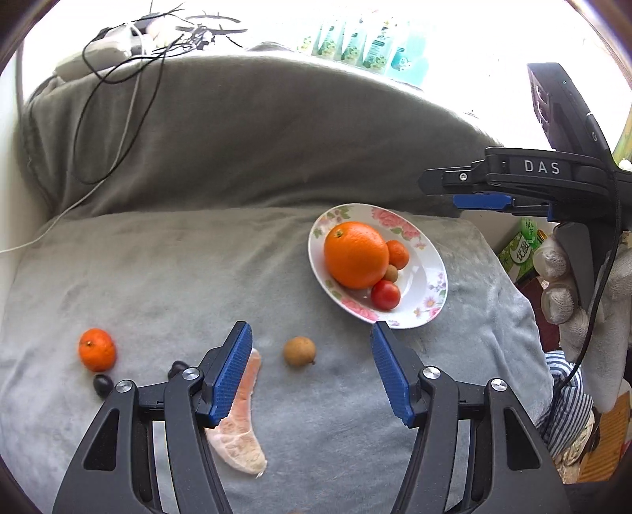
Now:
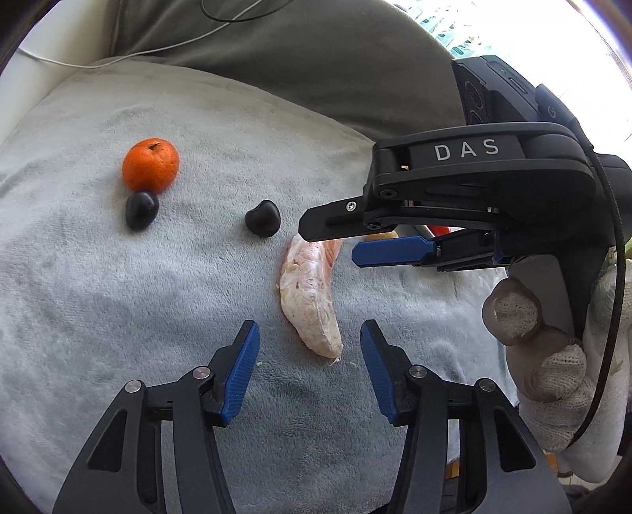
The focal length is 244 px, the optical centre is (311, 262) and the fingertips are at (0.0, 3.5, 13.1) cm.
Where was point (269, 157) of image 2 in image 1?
[181, 302]
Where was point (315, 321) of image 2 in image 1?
[226, 456]
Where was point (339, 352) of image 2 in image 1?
[259, 469]
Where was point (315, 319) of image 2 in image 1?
[225, 455]
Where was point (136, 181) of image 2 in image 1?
[92, 367]
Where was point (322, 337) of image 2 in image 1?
[238, 464]
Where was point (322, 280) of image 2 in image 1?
[231, 420]
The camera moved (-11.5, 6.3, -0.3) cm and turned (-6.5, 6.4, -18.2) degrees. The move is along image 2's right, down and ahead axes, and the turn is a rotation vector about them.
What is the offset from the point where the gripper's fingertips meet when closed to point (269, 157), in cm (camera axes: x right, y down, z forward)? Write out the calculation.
Same point in image 1: (181, 302)
Lens distortion: too large to triangulate
Depth by eye ~ 19.9 cm
Right of the camera ~ -3.7 cm
Down from the camera ~ -9.3 cm
Offset = (right, down, depth) - fingertips = (-3.7, -9.3, 19.9) - (0.0, 3.5, 13.1) = (-3.7, -12.8, 6.8) cm
Between the fingers? no
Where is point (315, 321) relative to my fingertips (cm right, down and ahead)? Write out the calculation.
Same point in image 1: (226, 456)
Lens distortion: too large to triangulate
Depth by eye ~ 13.2 cm
Right of the camera = (x - centre x) * depth / focal length = (315 - 311) * 13.2 / 244 = 0.2 cm
Down from the camera = (y - centre y) * depth / focal length = (321 - 262) * 13.2 / 244 = 3.2 cm
Offset = (right, down, depth) - fingertips = (0.2, 3.2, 13.2) - (0.0, 3.5, 13.1) = (0.2, -0.3, 0.1) cm
Between the fingers? yes
